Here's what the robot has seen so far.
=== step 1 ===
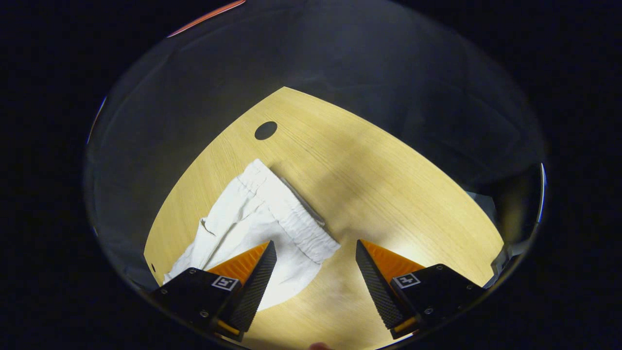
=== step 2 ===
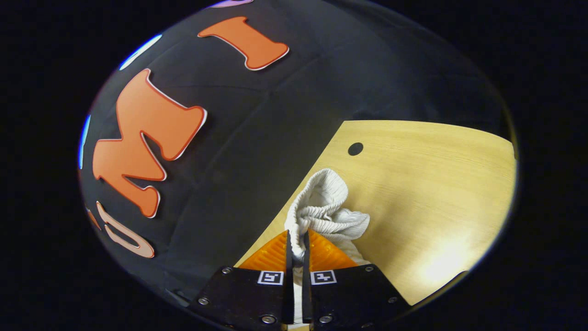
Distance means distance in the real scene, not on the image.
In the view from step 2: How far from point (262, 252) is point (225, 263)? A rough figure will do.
Roughly 672 millimeters in a straight line.
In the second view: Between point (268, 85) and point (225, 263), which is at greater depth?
My answer is point (225, 263).
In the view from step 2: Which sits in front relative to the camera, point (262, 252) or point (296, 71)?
It's point (262, 252).
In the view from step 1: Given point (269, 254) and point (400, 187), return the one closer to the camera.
point (269, 254)
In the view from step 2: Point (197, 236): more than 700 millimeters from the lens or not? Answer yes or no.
no
